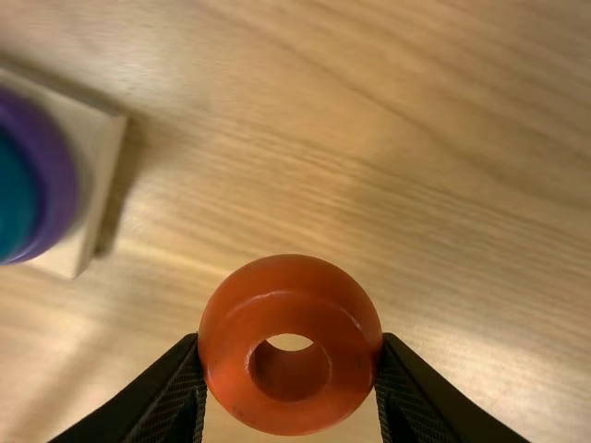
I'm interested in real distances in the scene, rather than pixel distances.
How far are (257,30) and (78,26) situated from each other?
0.076 metres

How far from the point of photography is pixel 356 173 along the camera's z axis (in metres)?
0.169

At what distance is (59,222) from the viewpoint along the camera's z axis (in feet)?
0.479

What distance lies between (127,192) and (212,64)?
75 mm

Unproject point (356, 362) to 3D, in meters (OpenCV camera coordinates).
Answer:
(0.015, 0.031, 0.079)

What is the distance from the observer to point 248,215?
0.179 meters

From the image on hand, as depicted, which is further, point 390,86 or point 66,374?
point 66,374

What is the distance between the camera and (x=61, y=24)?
150 mm

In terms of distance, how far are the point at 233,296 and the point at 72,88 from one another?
0.140 meters

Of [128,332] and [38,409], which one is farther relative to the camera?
[38,409]

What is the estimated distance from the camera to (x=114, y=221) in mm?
183

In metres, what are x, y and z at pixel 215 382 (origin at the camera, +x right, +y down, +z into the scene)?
(-0.017, 0.036, 0.081)

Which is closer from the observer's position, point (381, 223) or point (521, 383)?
point (381, 223)

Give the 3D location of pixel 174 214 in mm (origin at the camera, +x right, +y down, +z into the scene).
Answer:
(-58, -4, 180)

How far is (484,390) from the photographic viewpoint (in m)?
0.214

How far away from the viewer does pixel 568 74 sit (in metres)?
0.150

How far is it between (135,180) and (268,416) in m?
0.134

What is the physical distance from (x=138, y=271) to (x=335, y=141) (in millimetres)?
124

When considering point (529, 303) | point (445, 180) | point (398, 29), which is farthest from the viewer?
point (529, 303)

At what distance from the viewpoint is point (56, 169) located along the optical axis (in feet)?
0.454

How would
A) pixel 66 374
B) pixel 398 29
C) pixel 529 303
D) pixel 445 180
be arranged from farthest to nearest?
pixel 66 374 → pixel 529 303 → pixel 445 180 → pixel 398 29

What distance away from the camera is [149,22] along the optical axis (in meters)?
0.149

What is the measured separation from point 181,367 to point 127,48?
138mm
